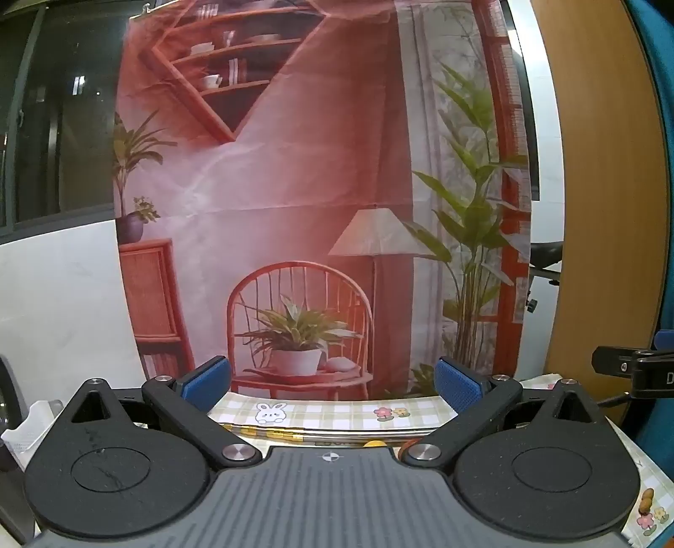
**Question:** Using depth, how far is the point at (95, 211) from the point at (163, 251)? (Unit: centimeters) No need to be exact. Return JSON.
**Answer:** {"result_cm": 70}

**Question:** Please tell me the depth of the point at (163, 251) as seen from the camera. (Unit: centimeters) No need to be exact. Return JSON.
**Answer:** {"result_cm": 78}

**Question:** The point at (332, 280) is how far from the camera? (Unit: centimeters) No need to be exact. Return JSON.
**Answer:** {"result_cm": 81}

